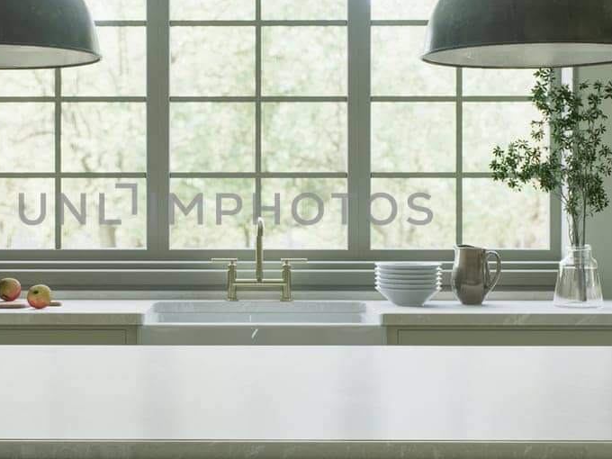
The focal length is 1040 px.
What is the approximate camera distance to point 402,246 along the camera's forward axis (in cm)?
457

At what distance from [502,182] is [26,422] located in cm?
304

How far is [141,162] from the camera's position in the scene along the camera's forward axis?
4.47 metres

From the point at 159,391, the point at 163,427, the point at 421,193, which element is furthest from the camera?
the point at 421,193

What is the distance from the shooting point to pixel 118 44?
14.6ft

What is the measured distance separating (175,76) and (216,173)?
0.46 m

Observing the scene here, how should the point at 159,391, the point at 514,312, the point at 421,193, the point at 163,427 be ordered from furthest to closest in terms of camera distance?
the point at 421,193 > the point at 514,312 > the point at 159,391 > the point at 163,427

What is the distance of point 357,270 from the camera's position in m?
4.44

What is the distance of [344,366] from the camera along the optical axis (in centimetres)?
255

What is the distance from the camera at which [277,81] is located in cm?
451

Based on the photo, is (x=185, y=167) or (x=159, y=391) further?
(x=185, y=167)

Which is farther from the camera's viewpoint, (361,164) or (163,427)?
(361,164)

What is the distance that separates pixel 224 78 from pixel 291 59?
302 millimetres

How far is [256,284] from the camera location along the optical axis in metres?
4.28

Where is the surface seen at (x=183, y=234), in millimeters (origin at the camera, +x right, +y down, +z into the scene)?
(-540, 22, 4508)

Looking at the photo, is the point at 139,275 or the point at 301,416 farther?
the point at 139,275

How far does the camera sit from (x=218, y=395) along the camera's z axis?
84.0 inches

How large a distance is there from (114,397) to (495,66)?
1141 millimetres

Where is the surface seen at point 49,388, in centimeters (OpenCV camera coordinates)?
(-55, 34, 220)

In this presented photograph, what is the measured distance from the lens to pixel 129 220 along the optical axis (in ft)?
14.7

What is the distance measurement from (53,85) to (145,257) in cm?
85

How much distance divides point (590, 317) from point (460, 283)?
498 mm

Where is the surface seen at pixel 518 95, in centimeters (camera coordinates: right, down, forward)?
(91, -58, 455)
